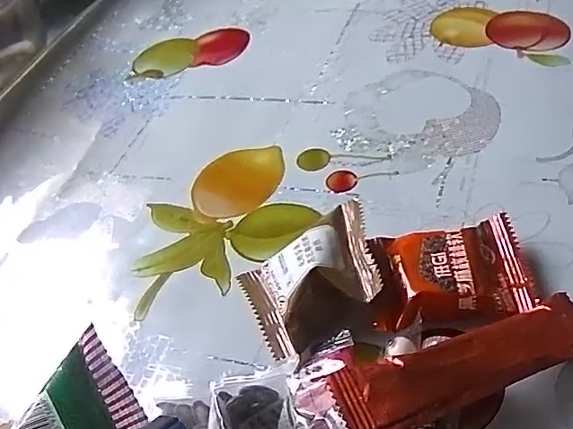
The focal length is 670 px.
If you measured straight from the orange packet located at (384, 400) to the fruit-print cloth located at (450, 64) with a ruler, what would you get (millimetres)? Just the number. 273
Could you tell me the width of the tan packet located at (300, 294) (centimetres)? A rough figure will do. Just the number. 6
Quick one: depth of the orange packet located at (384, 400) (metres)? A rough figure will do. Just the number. 0.24
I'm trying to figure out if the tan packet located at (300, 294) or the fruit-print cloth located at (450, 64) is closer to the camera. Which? tan packet
